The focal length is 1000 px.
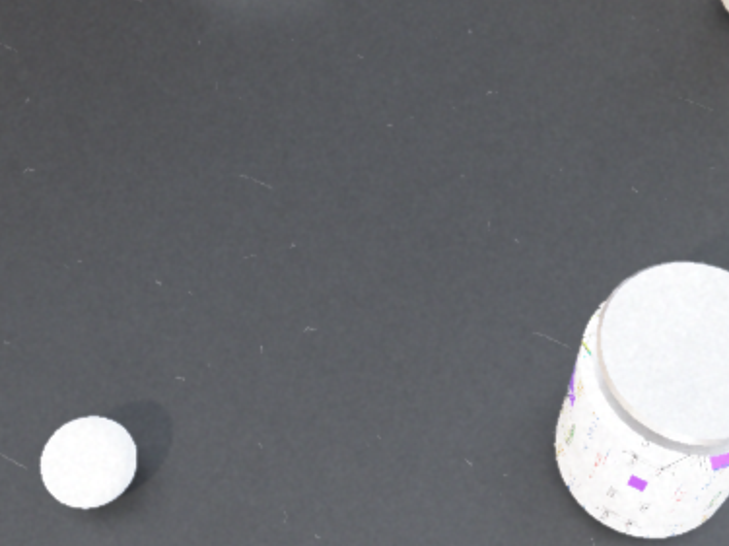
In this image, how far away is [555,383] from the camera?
0.50m

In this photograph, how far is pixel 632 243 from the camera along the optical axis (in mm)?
544

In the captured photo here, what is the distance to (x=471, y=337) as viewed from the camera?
20.47 inches

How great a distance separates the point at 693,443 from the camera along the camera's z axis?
366 mm

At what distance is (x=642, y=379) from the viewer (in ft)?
1.24

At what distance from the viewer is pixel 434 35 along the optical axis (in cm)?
62.8

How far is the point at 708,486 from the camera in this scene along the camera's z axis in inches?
15.62

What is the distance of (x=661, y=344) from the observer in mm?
385

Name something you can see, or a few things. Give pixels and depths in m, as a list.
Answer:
- ball (88, 461): 0.458 m
